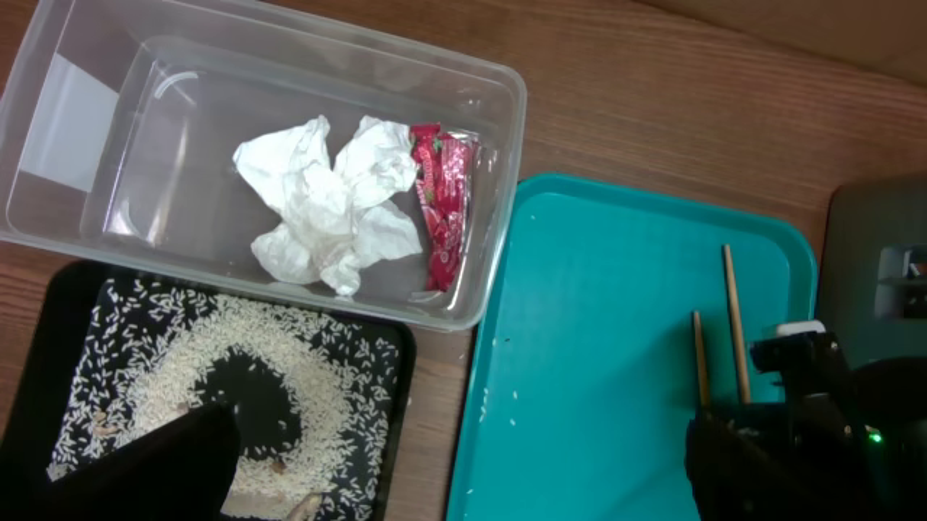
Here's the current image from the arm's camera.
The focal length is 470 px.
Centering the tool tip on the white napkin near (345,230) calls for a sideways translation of 0.091 meters to the left.
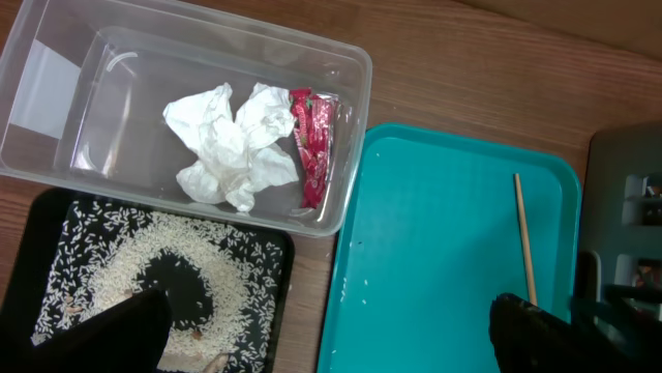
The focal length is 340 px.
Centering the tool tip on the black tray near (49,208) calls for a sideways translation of 0.310 meters to the left.
